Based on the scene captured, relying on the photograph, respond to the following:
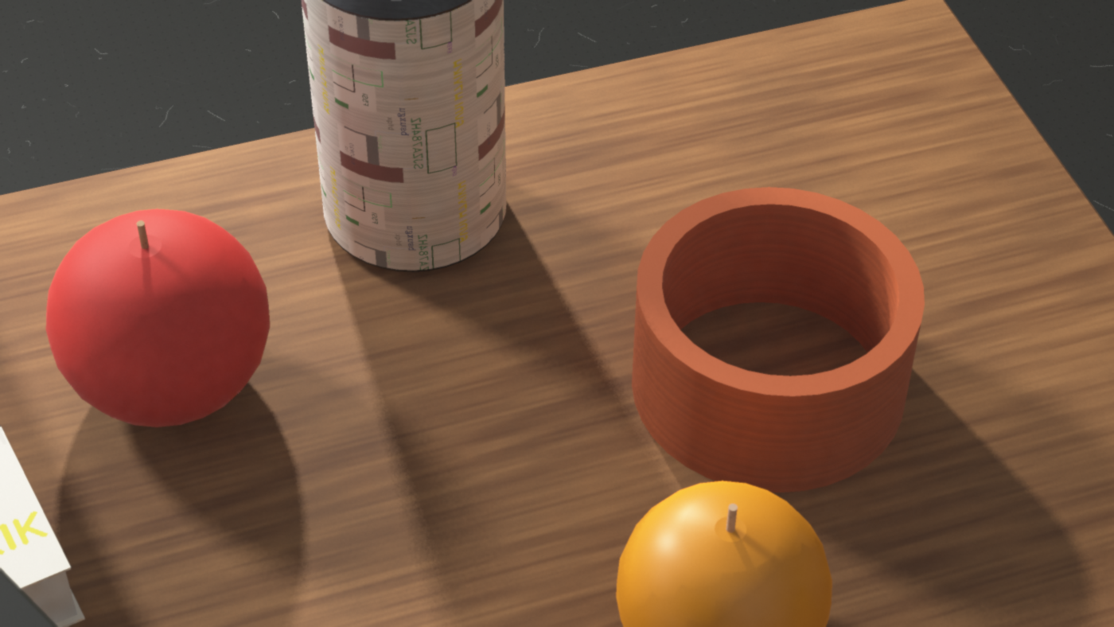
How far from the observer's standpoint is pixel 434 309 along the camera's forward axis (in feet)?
2.40

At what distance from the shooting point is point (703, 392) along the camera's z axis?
2.146 ft

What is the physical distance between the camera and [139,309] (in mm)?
648

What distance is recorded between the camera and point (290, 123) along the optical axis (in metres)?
1.82

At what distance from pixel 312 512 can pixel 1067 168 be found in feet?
4.07

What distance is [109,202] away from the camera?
0.77 m

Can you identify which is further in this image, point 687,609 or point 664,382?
point 664,382

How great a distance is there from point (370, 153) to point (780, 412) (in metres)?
0.16

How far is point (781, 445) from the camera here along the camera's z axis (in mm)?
660

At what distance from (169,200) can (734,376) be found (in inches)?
9.36

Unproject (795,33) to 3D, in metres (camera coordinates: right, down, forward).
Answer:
(0.095, -0.112, 0.834)

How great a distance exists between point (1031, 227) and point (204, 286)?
302 mm

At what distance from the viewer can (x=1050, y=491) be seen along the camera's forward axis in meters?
0.68

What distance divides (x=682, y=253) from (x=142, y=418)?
183 mm

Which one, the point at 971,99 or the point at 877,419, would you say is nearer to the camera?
the point at 877,419

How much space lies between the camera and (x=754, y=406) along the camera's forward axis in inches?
25.52

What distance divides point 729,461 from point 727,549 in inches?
3.23

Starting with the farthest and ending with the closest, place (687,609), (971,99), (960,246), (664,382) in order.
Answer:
(971,99), (960,246), (664,382), (687,609)

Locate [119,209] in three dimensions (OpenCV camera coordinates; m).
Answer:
(-0.159, -0.038, 0.764)

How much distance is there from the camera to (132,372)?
0.65 m

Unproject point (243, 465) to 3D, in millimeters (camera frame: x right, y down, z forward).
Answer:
(-102, 50, 684)

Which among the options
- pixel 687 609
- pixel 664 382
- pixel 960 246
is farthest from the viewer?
pixel 960 246

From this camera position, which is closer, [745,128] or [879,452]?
[879,452]
